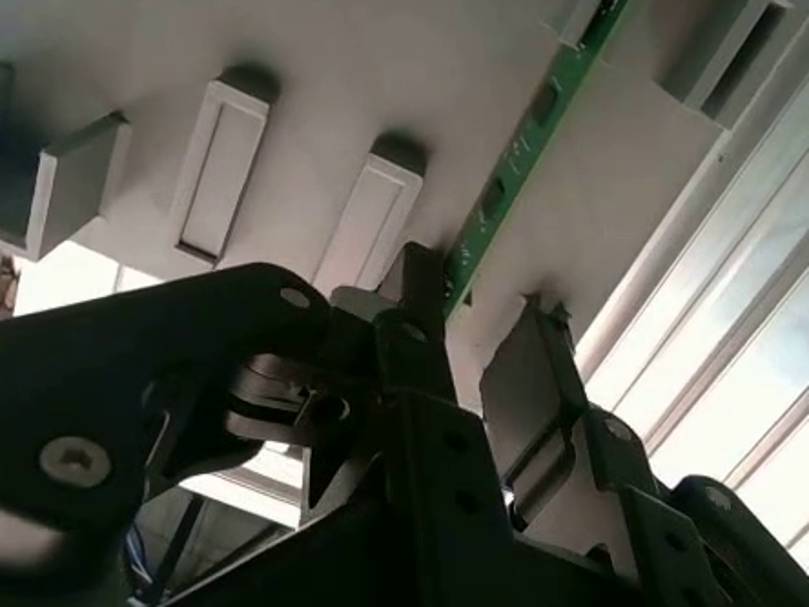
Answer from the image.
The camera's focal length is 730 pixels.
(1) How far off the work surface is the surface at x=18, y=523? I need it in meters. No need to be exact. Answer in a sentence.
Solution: Its height is 0.17 meters.
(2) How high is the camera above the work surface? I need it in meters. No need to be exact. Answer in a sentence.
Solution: The camera is at 0.21 meters.
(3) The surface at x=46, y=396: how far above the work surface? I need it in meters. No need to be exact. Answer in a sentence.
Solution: It's 0.15 meters up.
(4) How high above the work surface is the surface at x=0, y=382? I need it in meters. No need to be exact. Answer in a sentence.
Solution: It's 0.15 meters up.
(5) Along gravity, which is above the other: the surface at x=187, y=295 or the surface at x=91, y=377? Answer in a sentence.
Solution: The surface at x=91, y=377 is higher.
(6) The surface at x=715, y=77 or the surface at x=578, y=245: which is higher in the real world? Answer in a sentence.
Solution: It's the surface at x=715, y=77.
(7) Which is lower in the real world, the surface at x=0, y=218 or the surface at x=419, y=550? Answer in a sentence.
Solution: The surface at x=0, y=218 is lower.
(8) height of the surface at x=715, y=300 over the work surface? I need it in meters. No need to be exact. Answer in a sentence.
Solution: Its height is 0.00 meters.
